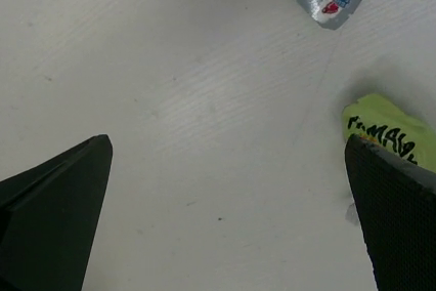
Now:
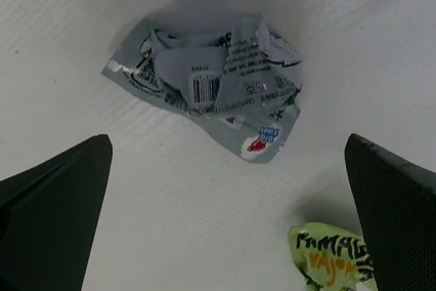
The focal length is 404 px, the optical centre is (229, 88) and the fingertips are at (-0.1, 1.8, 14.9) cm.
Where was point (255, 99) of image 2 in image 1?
out of view
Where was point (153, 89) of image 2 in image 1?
out of view
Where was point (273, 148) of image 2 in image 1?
[344, 14]
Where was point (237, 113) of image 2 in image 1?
out of view
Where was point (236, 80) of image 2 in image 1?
out of view
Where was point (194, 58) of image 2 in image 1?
out of view
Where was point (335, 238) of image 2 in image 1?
[382, 129]
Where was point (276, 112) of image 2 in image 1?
out of view
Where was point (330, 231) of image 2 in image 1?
[380, 117]
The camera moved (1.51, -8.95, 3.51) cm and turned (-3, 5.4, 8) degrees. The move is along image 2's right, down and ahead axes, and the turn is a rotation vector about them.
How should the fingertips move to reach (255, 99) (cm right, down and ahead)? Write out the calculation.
Match in image 1: out of view, so can't triangulate
Depth by eye ≈ 15.8 cm
Right of the camera = (x - centre x) · depth / focal length = (255 - 229) · 15.8 / 404 = 1.0 cm
Down from the camera = (y - centre y) · depth / focal length = (99 - 88) · 15.8 / 404 = 0.4 cm
From the fingertips = (right, down, depth) - fingertips = (1.0, 0.4, 15.8) - (-0.1, 1.8, 14.9) = (1.1, -1.4, 0.9) cm
Would the fingertips close on that exact spot? no
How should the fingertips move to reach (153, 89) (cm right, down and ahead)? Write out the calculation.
Match in image 1: out of view, so can't triangulate
Depth by eye ≈ 17.4 cm
Right of the camera = (x - centre x) · depth / focal length = (153 - 229) · 17.4 / 404 = -3.3 cm
Down from the camera = (y - centre y) · depth / focal length = (89 - 88) · 17.4 / 404 = 0.0 cm
From the fingertips = (right, down, depth) - fingertips = (-3.3, 0.0, 17.4) - (-0.1, 1.8, 14.9) = (-3.2, -1.8, 2.5) cm
Would the fingertips close on that exact spot? no
